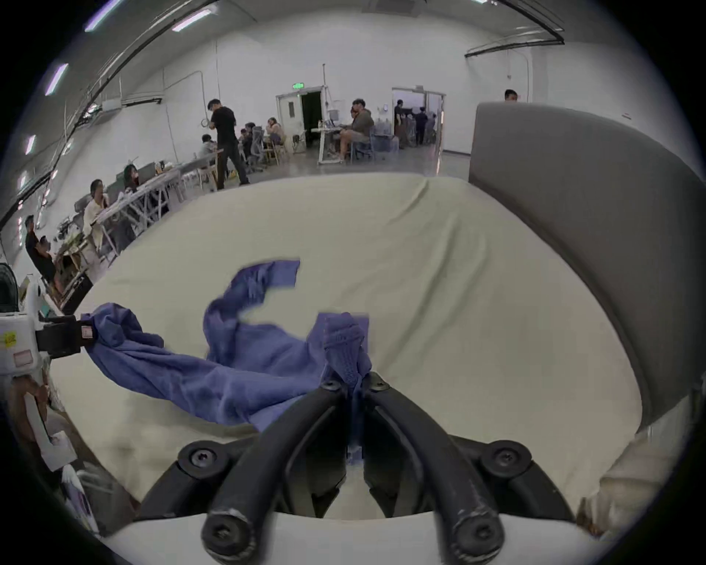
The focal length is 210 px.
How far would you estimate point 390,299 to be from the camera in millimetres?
372

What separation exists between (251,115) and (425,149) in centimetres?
572.7

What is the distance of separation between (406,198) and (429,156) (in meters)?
5.439

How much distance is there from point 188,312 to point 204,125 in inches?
328.65

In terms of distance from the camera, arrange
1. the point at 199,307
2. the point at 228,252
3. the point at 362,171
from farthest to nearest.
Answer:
the point at 362,171
the point at 228,252
the point at 199,307

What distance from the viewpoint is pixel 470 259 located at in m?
0.453

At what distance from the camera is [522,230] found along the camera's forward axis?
0.581m

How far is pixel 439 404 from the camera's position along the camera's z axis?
0.229m

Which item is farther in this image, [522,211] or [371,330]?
[522,211]

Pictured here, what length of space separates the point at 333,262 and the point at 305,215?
300 millimetres

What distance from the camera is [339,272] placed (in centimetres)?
43.8

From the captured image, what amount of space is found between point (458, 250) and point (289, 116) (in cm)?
714.9

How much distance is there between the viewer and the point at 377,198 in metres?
0.763

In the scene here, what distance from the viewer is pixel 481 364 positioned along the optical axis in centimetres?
26.3

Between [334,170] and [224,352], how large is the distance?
3.720 meters

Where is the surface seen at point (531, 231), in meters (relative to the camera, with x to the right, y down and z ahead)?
(0.665, -0.190, 0.576)

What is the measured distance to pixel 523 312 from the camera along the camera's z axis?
0.325 m

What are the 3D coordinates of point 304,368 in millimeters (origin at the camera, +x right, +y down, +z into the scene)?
(-52, 91, 209)

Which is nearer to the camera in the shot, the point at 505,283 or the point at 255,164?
the point at 505,283

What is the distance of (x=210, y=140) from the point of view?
10.981 feet

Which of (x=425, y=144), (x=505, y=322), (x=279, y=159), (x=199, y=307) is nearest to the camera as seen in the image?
(x=505, y=322)

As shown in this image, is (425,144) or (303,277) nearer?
(303,277)

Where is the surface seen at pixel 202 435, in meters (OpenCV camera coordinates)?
(-0.202, 0.205, 0.181)
